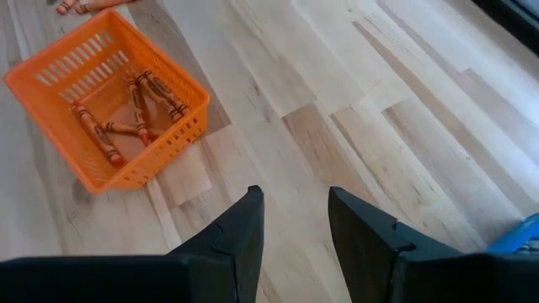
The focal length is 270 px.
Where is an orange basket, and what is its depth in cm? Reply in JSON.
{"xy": [76, 71], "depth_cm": 26.7}
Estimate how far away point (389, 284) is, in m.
0.061
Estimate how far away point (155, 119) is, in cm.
27.1
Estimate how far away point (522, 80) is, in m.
0.279
